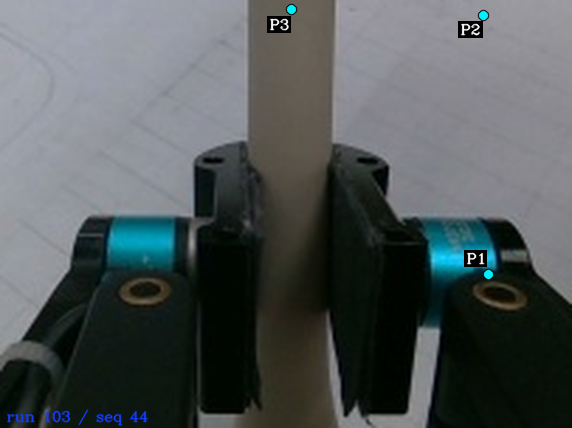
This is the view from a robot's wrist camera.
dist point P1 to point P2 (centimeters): 24.3
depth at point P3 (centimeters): 8.7
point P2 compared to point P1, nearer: point P1
